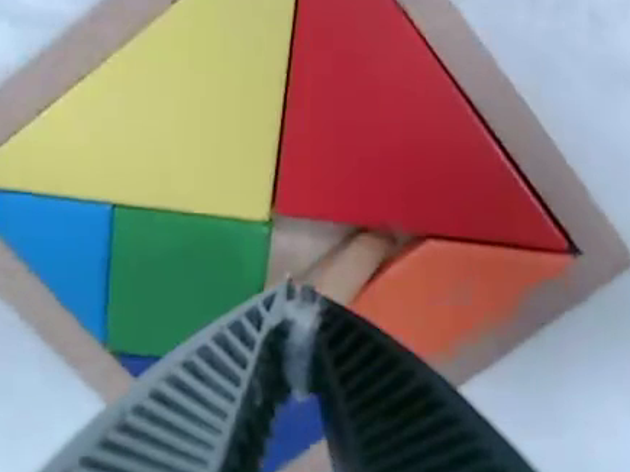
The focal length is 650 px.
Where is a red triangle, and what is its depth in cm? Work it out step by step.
Pixel: (377, 118)
Opposite edges: (276, 194), (445, 71)
Apparent span = √((445 - 276)² + (194 - 71)²) = 209 px
Physical span ≈ 4.7 cm
Distance from the camera = focal length × physical span / apparent span = 650 × 4.7 / 209 = 14.6 cm
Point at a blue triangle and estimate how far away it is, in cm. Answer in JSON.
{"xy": [49, 249], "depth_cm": 15.1}
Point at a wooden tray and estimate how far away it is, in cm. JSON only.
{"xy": [109, 22], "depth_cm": 14.5}
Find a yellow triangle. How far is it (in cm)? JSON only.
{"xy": [160, 103], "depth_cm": 14.5}
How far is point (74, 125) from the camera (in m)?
0.146
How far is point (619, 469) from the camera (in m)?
0.172
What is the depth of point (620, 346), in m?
0.165
